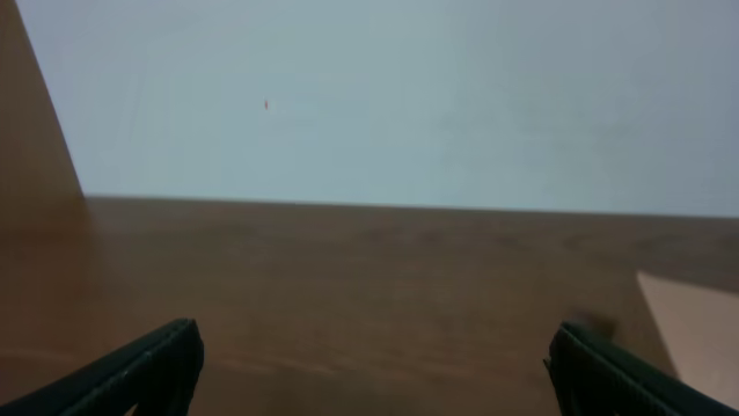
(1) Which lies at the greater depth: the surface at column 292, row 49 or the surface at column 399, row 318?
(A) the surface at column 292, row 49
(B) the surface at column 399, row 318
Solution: A
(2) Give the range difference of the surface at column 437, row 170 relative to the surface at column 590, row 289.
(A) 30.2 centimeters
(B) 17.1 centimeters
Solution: B
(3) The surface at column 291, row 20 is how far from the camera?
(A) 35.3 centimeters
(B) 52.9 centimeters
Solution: B
